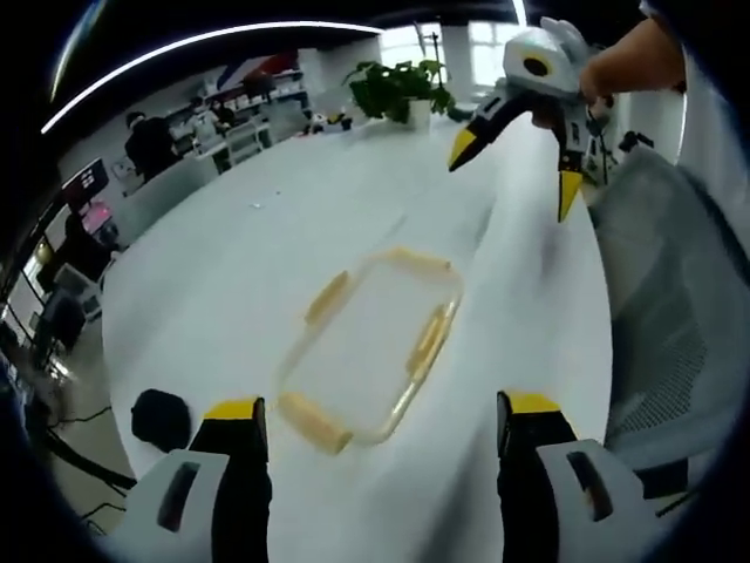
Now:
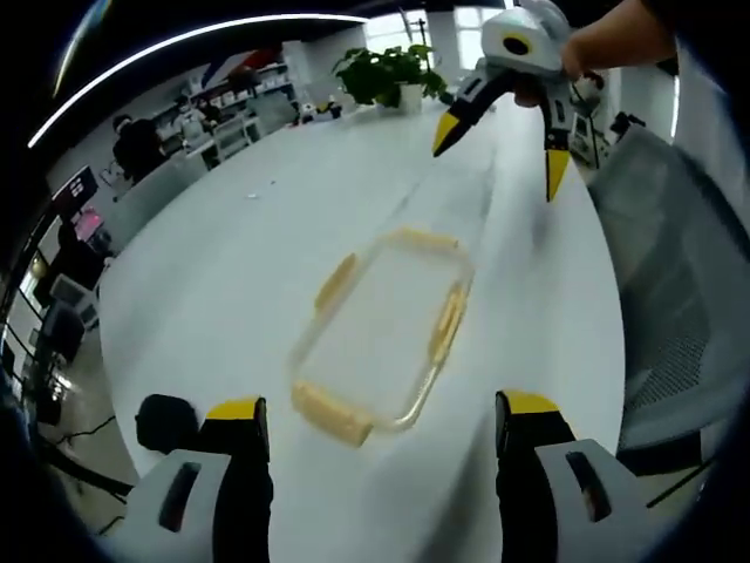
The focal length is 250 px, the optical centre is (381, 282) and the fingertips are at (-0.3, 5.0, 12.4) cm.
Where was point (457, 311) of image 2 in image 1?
[440, 333]
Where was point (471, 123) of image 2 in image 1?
[488, 141]
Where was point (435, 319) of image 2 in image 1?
[415, 340]
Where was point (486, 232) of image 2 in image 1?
[481, 254]
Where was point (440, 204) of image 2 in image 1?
[435, 224]
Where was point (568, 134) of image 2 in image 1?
[582, 156]
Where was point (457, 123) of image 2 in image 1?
[474, 140]
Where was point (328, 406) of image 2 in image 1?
[311, 415]
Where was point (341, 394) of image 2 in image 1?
[324, 404]
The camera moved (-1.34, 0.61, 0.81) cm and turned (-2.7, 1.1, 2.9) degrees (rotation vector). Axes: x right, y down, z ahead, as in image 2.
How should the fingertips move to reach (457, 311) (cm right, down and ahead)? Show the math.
Same point in image 1: (440, 333)
Lens distortion: too large to triangulate
Estimated depth ≈ 18.3 cm
Right of the camera ≈ 5.8 cm
Down from the camera ≈ 2.2 cm
From the fingertips = (right, down, depth) - fingertips = (5.8, 2.2, 18.3) - (-0.3, 5.0, 12.4) = (6.1, -2.8, 5.9) cm
If I closed now, would that point be between the fingertips? no
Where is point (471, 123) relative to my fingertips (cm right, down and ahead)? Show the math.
Same point in image 1: (488, 141)
Lens distortion: too large to triangulate
Estimated depth ≈ 20.6 cm
Right of the camera ≈ 9.2 cm
Down from the camera ≈ -16.3 cm
From the fingertips = (right, down, depth) - fingertips = (9.2, -16.3, 20.6) - (-0.3, 5.0, 12.4) = (9.5, -21.3, 8.2) cm
If I closed now, would that point be between the fingertips? no
